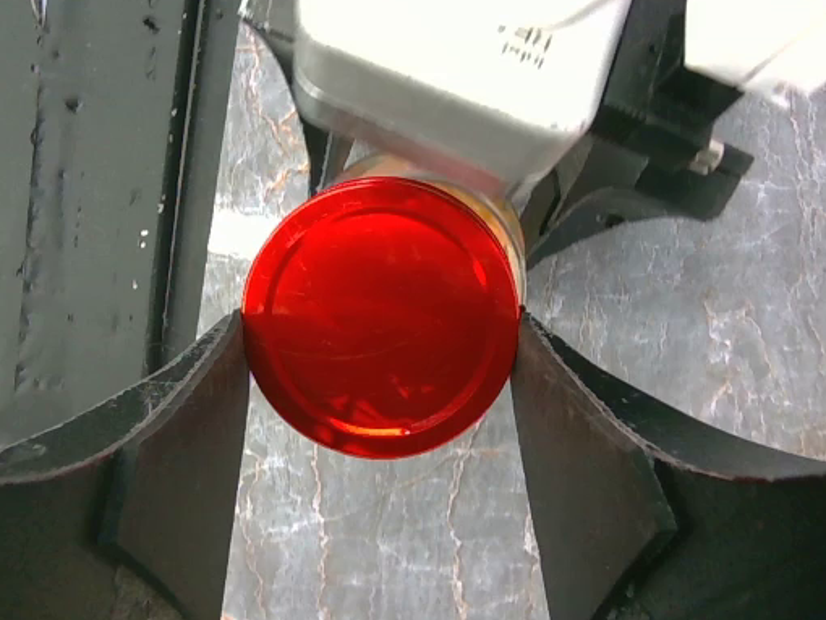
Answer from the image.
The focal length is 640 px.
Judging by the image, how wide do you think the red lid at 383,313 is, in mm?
approximately 61 mm

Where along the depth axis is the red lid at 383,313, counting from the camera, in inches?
approximately 5.5 in

